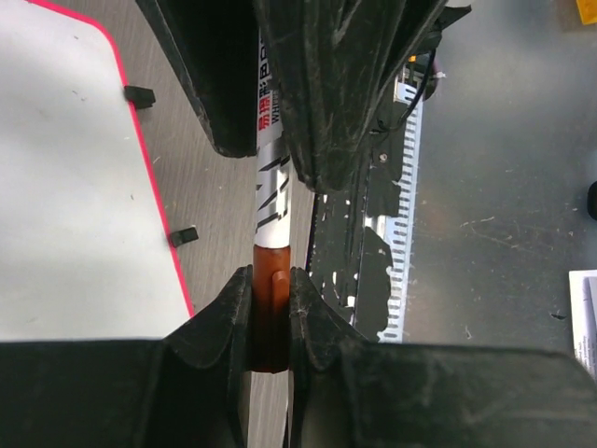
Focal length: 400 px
* **the point at column 112, row 281 distance from lens:** 302 millimeters
* **the point at column 487, row 214 distance from lens:** 549 millimeters
* **the point at column 179, row 278 distance from lens:** 377 millimeters
* **the point at column 478, row 197 distance from lens:** 547 millimeters
* **the point at column 179, row 46 distance from lens:** 91 millimeters
* **the point at column 471, row 274 distance from lens:** 529 millimeters
* **range to the point at column 257, row 45:** 108 millimeters
